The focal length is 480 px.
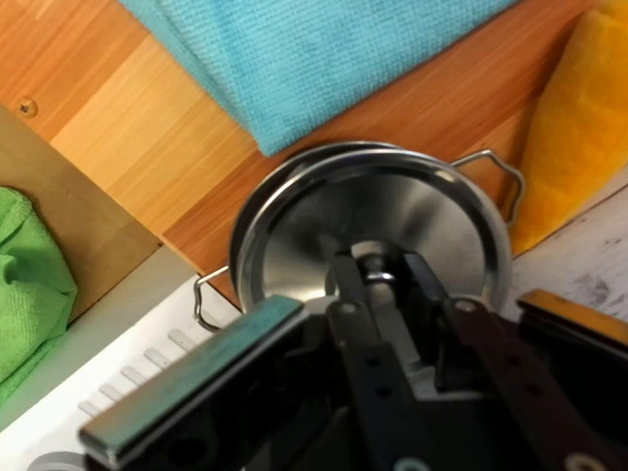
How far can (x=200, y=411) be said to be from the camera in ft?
0.297

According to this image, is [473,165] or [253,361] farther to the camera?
[473,165]

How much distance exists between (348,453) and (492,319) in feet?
0.180

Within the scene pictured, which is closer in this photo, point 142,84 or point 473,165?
point 142,84

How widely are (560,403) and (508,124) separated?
15.6 centimetres

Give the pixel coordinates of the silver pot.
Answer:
(244, 222)

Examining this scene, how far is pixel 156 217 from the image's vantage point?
223mm

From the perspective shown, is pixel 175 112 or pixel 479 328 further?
pixel 175 112

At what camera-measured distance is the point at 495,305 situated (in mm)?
195

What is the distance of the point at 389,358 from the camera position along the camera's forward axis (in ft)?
0.334

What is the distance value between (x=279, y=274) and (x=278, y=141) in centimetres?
5.3

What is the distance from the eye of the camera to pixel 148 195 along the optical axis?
21.8cm

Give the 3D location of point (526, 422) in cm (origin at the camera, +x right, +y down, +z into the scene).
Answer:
(3.8, 3.3, 8.6)

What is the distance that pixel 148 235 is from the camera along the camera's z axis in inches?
13.26

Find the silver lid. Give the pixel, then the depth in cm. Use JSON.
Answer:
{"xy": [310, 216], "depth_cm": 18.4}

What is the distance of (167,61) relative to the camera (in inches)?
7.56

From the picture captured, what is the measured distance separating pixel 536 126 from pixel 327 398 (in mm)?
149

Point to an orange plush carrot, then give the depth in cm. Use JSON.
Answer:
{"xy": [610, 98], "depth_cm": 17.4}

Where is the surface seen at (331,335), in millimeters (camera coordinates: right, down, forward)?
(4, 24, 115)

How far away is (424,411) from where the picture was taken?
8.9 centimetres
